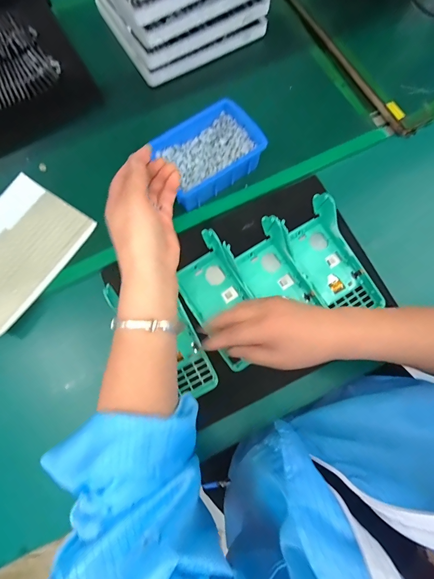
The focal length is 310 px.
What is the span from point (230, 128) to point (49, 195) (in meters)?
0.281

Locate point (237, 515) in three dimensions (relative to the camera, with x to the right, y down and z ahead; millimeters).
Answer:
(25, 272, 375)

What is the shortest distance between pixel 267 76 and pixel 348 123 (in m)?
0.168

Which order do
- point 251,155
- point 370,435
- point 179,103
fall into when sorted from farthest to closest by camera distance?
point 179,103
point 251,155
point 370,435

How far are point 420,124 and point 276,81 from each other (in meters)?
0.246

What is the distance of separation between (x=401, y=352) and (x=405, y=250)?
1.792 feet

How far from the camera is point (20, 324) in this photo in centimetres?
44.0

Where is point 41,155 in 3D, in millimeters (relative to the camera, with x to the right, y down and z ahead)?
(-267, -204, 472)

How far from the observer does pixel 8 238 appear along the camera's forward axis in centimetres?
43.8

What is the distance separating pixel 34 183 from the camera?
1.508ft

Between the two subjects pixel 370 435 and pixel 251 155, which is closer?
pixel 370 435

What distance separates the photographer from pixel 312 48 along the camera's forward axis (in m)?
0.517

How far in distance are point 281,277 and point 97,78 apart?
44.4 centimetres

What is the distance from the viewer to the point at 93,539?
8.56 inches

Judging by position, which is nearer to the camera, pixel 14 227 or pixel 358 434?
pixel 358 434

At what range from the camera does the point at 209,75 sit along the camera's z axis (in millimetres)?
539

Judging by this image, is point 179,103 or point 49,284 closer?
point 49,284

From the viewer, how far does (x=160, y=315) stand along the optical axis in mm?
269

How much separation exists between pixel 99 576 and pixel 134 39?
0.621 m

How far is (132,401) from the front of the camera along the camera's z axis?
24.6 cm

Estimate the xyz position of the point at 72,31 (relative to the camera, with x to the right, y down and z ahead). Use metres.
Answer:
(-0.253, -0.453, 0.545)

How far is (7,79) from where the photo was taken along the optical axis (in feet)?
1.585

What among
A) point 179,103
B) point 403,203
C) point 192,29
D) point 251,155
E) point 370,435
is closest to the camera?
point 370,435
